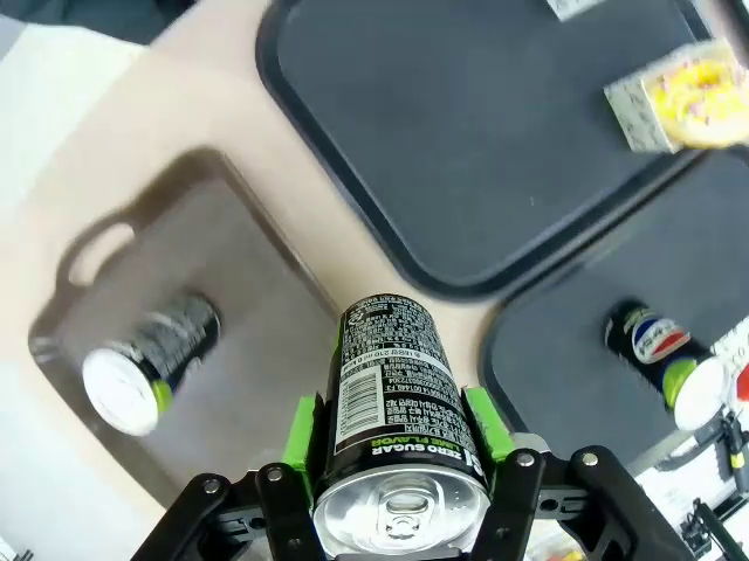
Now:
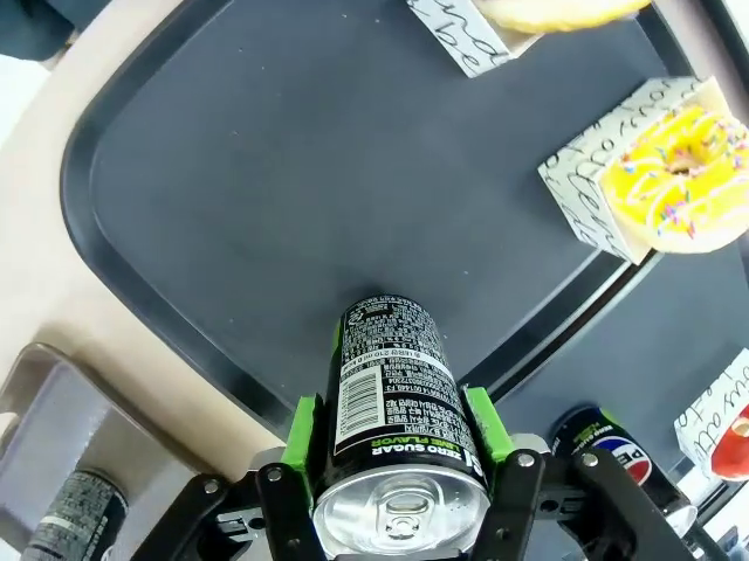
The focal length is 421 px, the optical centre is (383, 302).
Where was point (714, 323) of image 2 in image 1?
[737, 260]
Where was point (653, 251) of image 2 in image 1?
[687, 177]
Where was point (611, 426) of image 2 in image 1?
[652, 310]
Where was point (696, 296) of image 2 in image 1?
[722, 228]
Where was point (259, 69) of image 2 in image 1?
out of view
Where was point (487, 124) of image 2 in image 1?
[570, 52]
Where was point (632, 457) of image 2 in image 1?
[671, 325]
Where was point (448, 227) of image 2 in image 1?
[539, 115]
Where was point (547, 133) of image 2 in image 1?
[610, 68]
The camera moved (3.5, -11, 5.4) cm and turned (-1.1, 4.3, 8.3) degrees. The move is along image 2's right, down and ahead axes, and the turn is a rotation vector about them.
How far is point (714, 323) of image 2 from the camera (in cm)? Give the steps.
Same point in image 1: (737, 260)
Lens distortion: too large to triangulate
Depth by eye: about 27.1 cm
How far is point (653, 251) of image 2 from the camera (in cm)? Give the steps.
Same point in image 1: (687, 177)
Lens distortion: too large to triangulate
Depth by eye: about 23.8 cm
